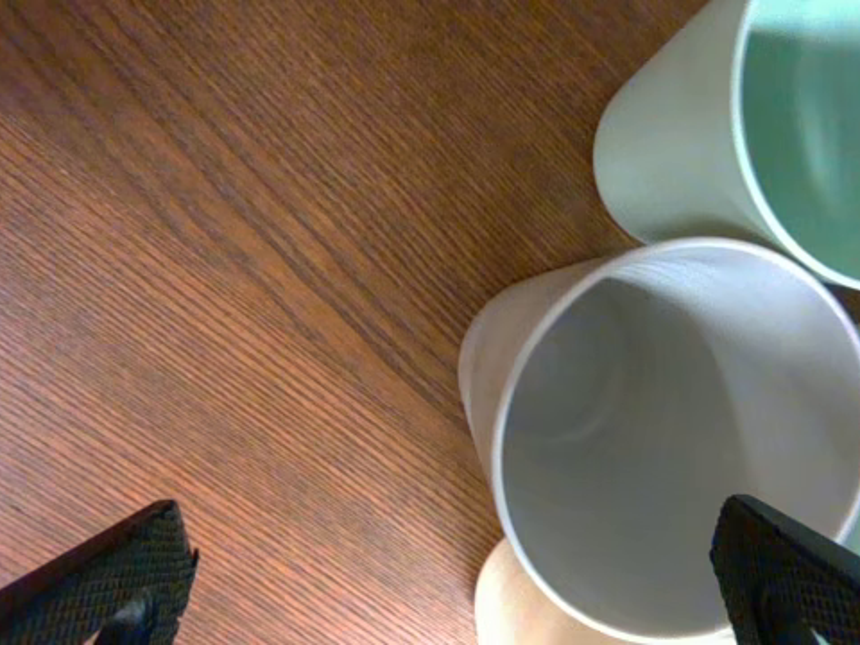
Operator: Looking at this frame, should the TCP go left to align with the white cup at <665, 395>?
Robot: No.
Operator: How far should the end effector advance along its axis to be level with the white cup at <665, 395>, in centimetres? A rough figure will do.
Robot: To be level with the white cup at <665, 395>, the gripper must still advance 7 centimeters.
